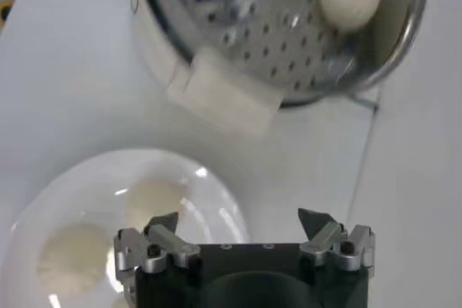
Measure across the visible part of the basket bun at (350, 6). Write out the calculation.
Physical size ≈ 6.0 cm
Opposite edges: (321, 6), (377, 6)
Size in pixels = 377 - 321 = 56 px
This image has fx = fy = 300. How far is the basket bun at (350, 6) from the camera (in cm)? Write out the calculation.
Distance = focal length * physical size / size in pixels = 300 * 6.0 / 56 = 32.1 cm
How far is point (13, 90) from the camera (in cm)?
34.8
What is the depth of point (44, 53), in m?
0.360
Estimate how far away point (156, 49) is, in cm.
33.9
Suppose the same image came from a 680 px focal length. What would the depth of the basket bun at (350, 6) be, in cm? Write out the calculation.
Distance = focal length * physical size / size in pixels = 680 * 6.0 / 56 = 72.9 cm
